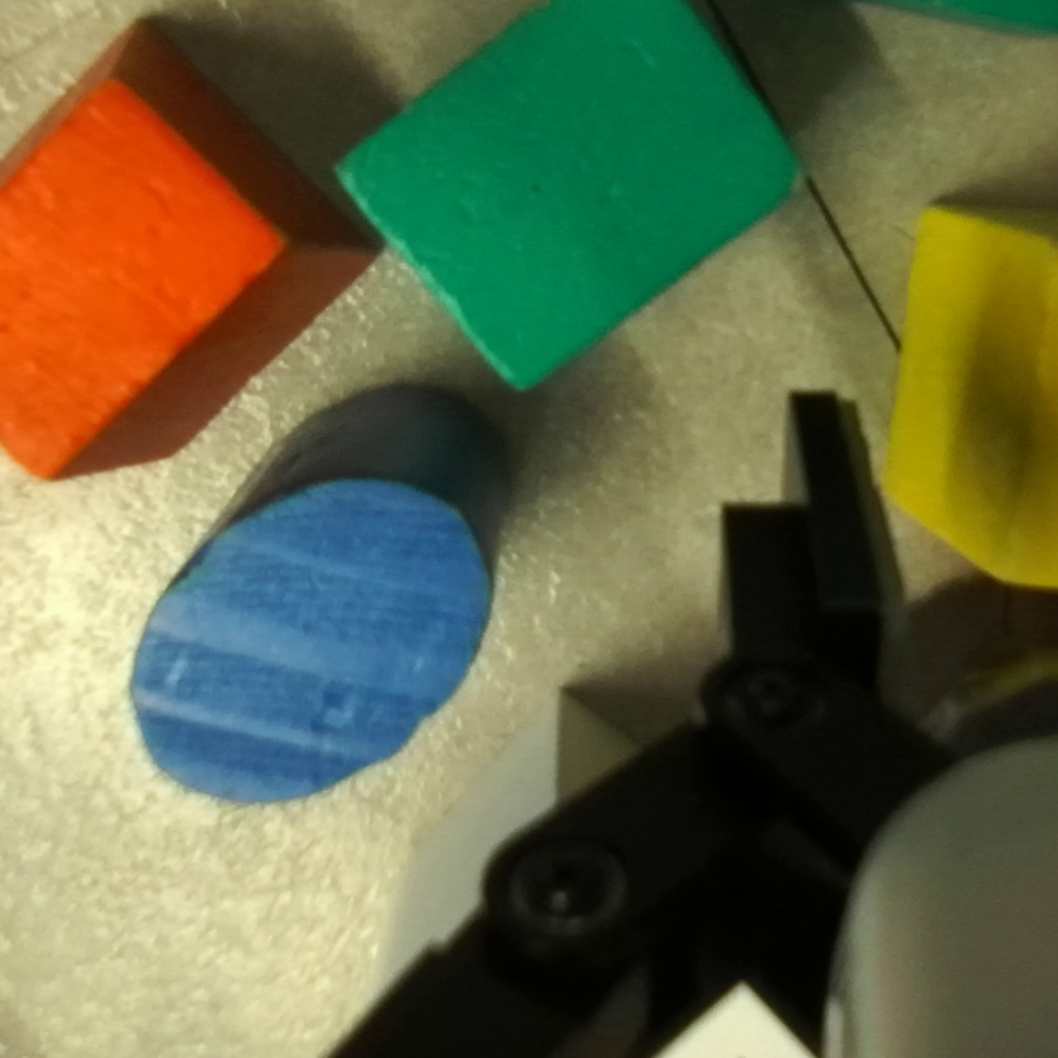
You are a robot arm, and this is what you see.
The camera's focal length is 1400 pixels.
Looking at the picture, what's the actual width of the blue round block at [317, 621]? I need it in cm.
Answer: 4.2 cm
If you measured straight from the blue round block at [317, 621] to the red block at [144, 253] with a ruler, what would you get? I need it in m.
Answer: 0.044 m
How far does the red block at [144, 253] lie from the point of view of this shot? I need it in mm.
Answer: 152 mm
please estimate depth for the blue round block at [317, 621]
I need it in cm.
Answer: 15.2 cm
